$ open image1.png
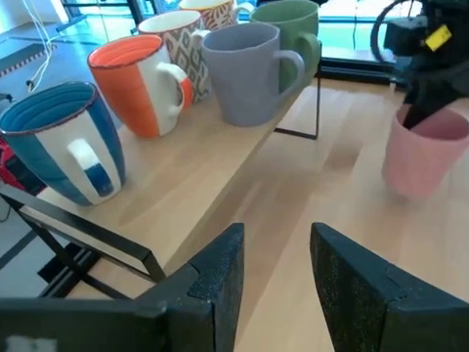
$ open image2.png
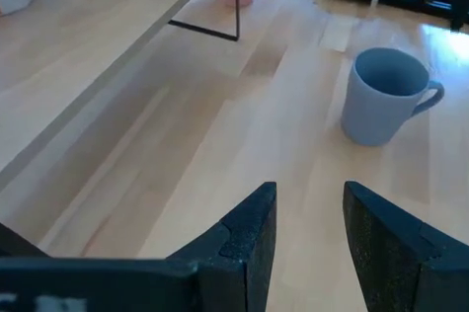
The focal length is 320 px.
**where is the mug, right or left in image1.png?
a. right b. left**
b

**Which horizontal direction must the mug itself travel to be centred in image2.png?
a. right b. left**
b

